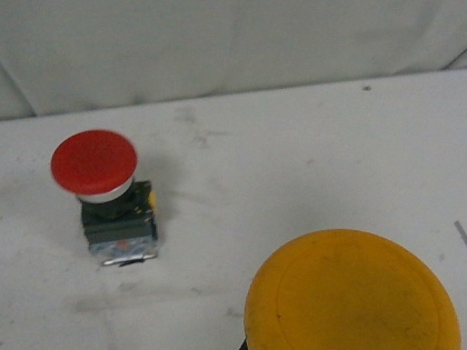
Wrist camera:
If this scene were split into depth-ordered layers for compositing, would the layer for the red-capped button at 95,161 sit below the layer for the yellow button at 351,330?
A) yes
B) no
Answer: A)
False or true: from the camera, it is false that the yellow button at 351,330 is left of the red-capped button at 95,161?
A) true
B) false
Answer: A)
Which border of the image, left or right, is farther from the yellow button at 351,330?
A) left
B) right
Answer: A)
Would the red-capped button at 95,161 need a longer hook than the yellow button at 351,330 to pull it in to the camera?
A) yes
B) no
Answer: A)
